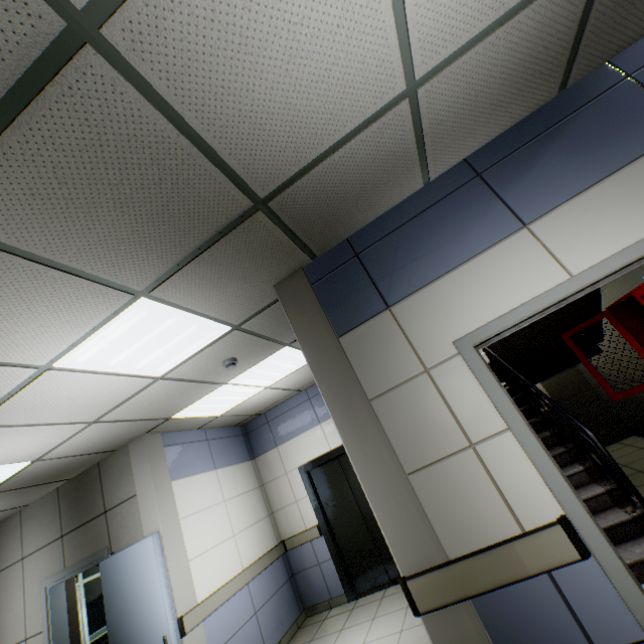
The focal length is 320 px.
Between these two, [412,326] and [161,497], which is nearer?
[412,326]

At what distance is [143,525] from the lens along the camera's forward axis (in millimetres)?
4090

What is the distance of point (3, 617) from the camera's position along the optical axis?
15.5 feet

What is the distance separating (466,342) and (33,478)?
5421 mm

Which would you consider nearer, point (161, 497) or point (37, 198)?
point (37, 198)

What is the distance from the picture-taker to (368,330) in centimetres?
230

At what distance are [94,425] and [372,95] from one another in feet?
13.3

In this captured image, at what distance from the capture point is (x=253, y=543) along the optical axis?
5117mm

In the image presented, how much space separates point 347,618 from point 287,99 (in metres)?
6.05

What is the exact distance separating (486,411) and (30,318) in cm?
275

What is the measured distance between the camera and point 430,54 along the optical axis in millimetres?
1558

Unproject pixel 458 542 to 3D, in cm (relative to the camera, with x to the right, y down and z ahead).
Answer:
(77, 124, 181)

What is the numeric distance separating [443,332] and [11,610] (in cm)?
719

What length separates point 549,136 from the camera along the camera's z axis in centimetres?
213

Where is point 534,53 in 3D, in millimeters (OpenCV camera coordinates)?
(1195, -1505, 1808)

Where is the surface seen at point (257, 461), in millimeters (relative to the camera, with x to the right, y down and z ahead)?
(-1256, 2697, 6230)

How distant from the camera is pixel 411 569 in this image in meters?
1.85

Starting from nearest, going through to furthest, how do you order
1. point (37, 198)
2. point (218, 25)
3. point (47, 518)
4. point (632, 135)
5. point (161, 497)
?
point (218, 25) < point (37, 198) < point (632, 135) < point (161, 497) < point (47, 518)

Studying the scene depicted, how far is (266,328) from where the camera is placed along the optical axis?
3.30m

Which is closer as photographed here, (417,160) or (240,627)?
(417,160)

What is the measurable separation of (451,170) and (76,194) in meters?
2.29

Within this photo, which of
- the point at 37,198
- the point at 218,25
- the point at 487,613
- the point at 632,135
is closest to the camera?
the point at 218,25

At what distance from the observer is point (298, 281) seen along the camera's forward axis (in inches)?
102
